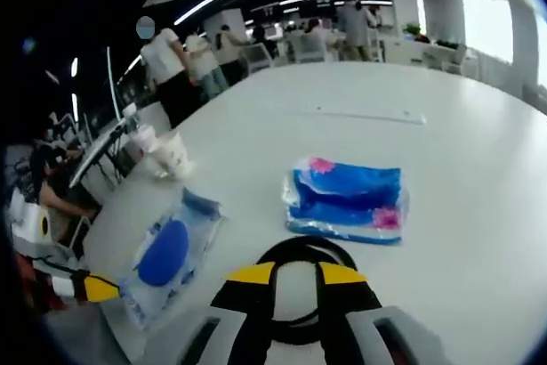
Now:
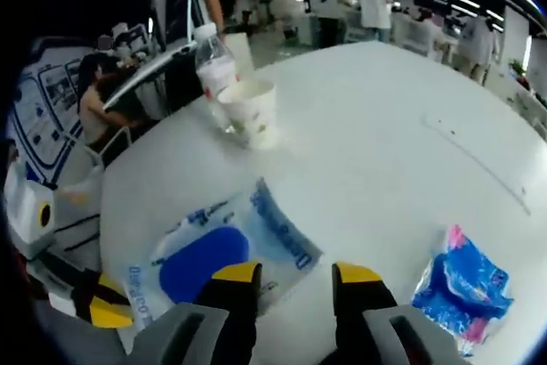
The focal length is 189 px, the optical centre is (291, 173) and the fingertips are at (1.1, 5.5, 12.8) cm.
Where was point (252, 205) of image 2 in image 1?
[182, 203]
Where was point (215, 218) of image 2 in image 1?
[164, 222]
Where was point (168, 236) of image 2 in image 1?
[140, 246]
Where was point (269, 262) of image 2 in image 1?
[195, 227]
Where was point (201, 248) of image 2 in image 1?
[160, 241]
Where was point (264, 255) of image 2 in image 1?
[193, 225]
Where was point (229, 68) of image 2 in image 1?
[150, 130]
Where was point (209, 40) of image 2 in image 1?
[133, 116]
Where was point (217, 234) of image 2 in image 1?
[167, 228]
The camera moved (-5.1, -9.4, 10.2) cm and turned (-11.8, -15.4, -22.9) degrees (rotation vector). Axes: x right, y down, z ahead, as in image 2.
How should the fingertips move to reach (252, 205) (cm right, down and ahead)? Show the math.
In image 1: (182, 203)
Lens distortion: large, but it has little effect on this depth
With the camera's turn undone = (182, 203) rotated by (11.8, 15.4, 22.9) degrees = (245, 133)
Disparity in y = 133 − 205 = -72 px
Pixels from centre = 133 − 173 = -40 px
Depth = (focal length × move down − pixels from centre × move ahead) ÷ disparity = (189 × (-9.4) − (-40) × 10.2) ÷ (-72) = (-1776.6 − (-408)) ÷ (-72) = -1368.6 ÷ (-72) = 19.0 cm
Right of the camera ≈ -4.1 cm
Down from the camera ≈ 3.3 cm
From the fingertips = (right, down, depth) − fingertips = (-4.1, 3.3, 19.0) − (1.1, 5.5, 12.8) = (-5.2, -2.2, 6.2) cm
Between the fingers? no
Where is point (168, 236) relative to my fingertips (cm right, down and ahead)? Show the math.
In image 1: (140, 246)
Lens distortion: too large to triangulate
Depth by eye ≈ 17.4 cm
Right of the camera ≈ -14.1 cm
Down from the camera ≈ 7.2 cm
From the fingertips = (right, down, depth) − fingertips = (-14.1, 7.2, 17.4) − (1.1, 5.5, 12.8) = (-15.2, 1.7, 4.6) cm
Between the fingers? no
